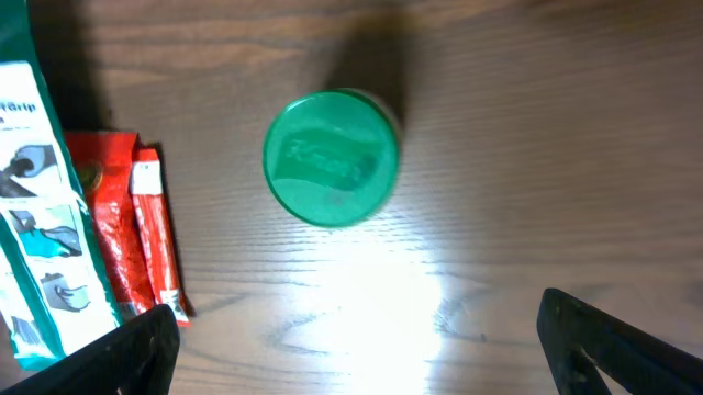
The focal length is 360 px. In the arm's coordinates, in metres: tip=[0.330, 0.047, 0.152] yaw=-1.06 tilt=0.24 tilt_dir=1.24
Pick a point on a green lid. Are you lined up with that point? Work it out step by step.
Green lid: pixel (331, 146)
Going straight down, the gripper lands at: (386, 188)
Offset right in the image ≈ -0.022 m
Offset up in the image ≈ 0.039 m
Image right, in the arm's axes = (cos(yaw), sin(yaw)) = (cos(-1.06), sin(-1.06)) = (0.489, -0.872)
Image up, in the arm's axes = (-sin(yaw), cos(yaw)) = (0.872, 0.489)
Move = offset right · image right + offset up · image up = -0.022 · (0.489, -0.872) + 0.039 · (0.872, 0.489) = (0.023, 0.038) m
Goal = tip + move = (0.330, 0.047) + (0.023, 0.038) = (0.353, 0.085) m
Distance to move = √(0.023² + 0.038²) = 0.044 m
Lined up (within 0.02 m)? 0.044 ≥ 0.02, so no
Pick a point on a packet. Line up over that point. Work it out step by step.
Packet: pixel (147, 188)
Going straight down, the gripper lands at: (386, 188)
Offset right in the image ≈ -0.183 m
Offset up in the image ≈ -0.005 m
Image right, in the arm's axes = (cos(yaw), sin(yaw)) = (cos(-1.06), sin(-1.06)) = (0.489, -0.872)
Image up, in the arm's axes = (-sin(yaw), cos(yaw)) = (0.872, 0.489)
Move = offset right · image right + offset up · image up = -0.183 · (0.489, -0.872) + (-0.005) · (0.872, 0.489) = (-0.094, 0.157) m
Goal = tip + move = (0.330, 0.047) + (-0.094, 0.157) = (0.236, 0.204) m
Distance to move = √((-0.094)² + 0.157²) = 0.183 m
Lined up before the move (within 0.02 m)? 0.183 ≥ 0.02, so no
